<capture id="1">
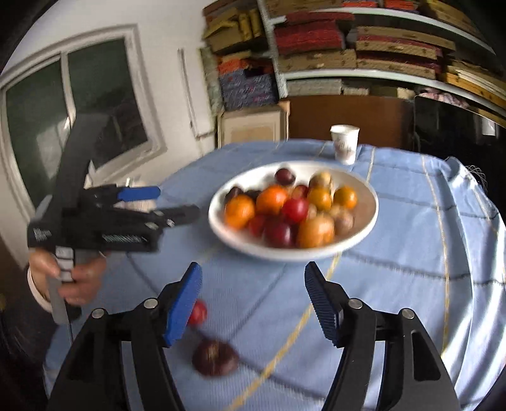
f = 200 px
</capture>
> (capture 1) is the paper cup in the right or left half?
Right.
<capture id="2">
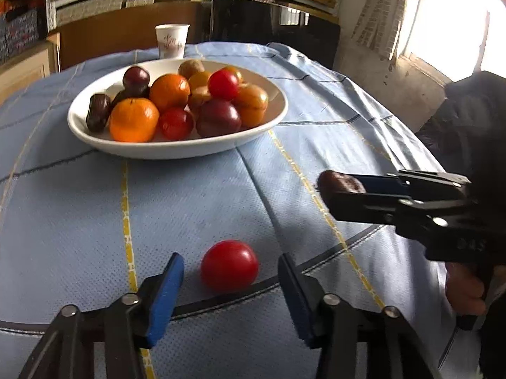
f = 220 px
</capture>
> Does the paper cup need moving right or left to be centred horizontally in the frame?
Right.
